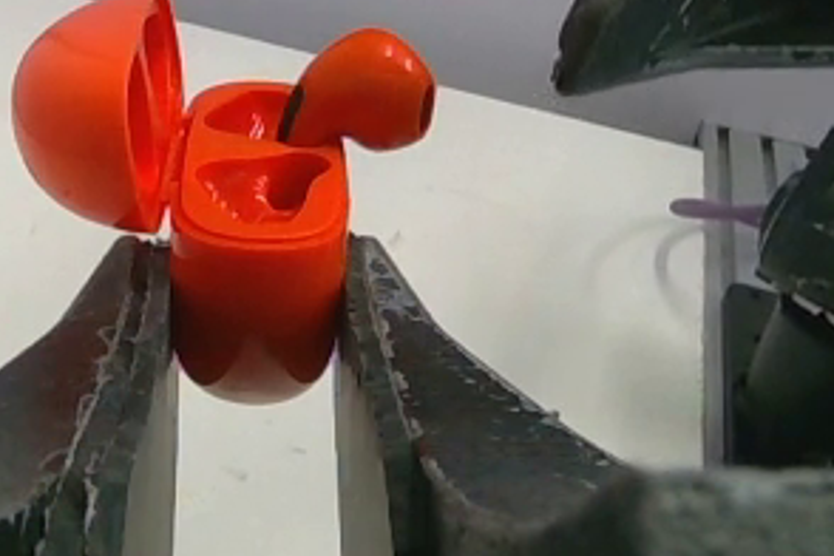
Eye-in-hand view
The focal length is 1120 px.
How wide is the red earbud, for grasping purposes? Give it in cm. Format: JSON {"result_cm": 1.8}
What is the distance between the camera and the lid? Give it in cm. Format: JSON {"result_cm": 12.2}
